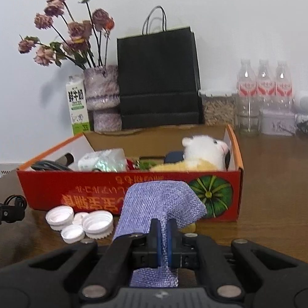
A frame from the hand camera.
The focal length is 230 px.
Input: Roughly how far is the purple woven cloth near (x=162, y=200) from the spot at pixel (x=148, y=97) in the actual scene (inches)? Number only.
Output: 23.0
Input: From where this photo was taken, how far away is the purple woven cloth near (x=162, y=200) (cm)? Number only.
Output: 16.0
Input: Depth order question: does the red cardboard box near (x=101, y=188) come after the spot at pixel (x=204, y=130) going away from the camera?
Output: no
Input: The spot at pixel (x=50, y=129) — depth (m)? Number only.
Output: 1.002
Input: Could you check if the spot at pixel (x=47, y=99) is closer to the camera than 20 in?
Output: no
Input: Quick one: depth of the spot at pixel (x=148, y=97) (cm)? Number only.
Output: 70.6
